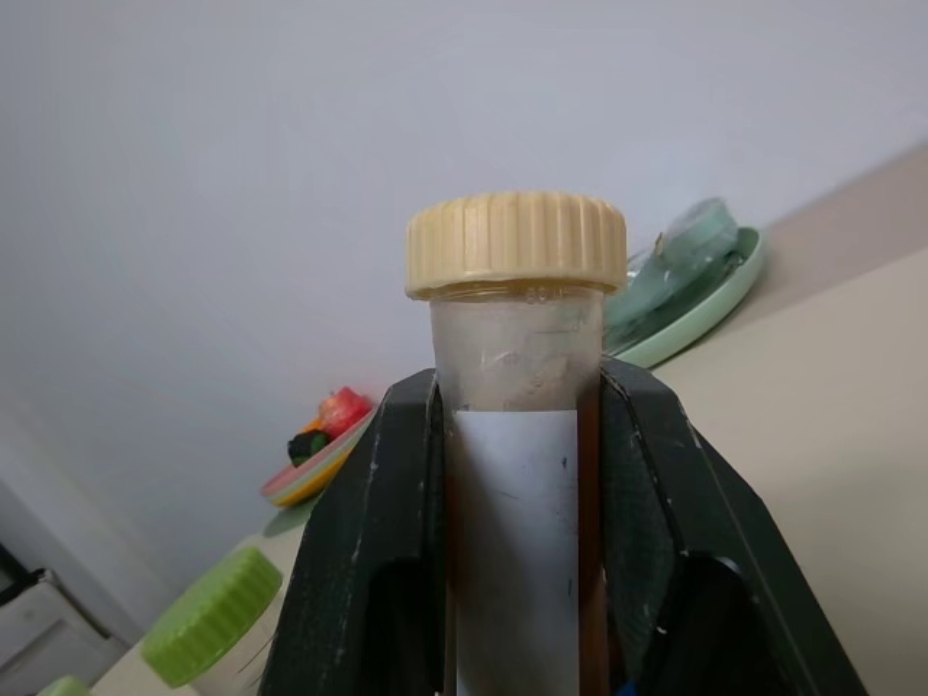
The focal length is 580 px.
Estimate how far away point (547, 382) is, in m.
0.075
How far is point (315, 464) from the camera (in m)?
0.710
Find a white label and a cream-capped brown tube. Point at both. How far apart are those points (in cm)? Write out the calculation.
White label: at (514, 460), depth ≈ 7.5 cm
Cream-capped brown tube: at (514, 271), depth ≈ 7.2 cm
Gap across the image ≈ 2.4 cm
Depth gap = 7.5 - 7.2 = 0.3 cm
Total distance = √(gap across the image² + depth gap²) = √(2.4² + 0.3²) = 2.4 cm
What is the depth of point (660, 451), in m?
0.067
